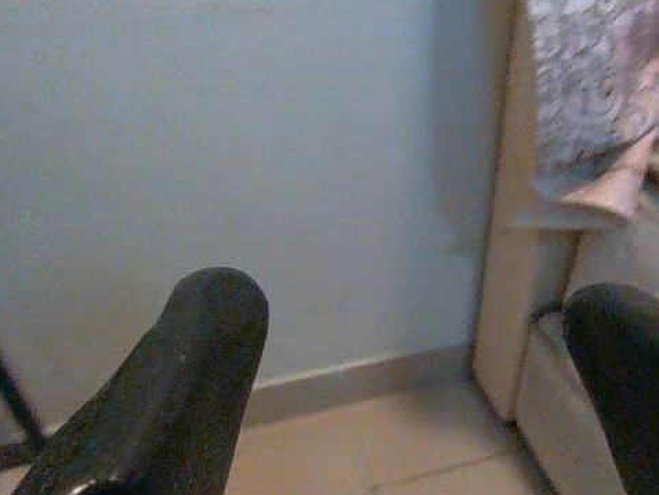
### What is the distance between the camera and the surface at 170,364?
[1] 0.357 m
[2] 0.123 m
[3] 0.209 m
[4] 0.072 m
4

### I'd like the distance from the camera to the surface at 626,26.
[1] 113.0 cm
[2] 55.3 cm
2

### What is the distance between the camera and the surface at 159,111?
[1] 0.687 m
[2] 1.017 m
1

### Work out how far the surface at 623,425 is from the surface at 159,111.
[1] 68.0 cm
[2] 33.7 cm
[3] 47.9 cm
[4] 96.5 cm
1

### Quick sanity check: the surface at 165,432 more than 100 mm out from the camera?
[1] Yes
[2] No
2

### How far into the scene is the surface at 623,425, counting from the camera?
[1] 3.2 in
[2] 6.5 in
1

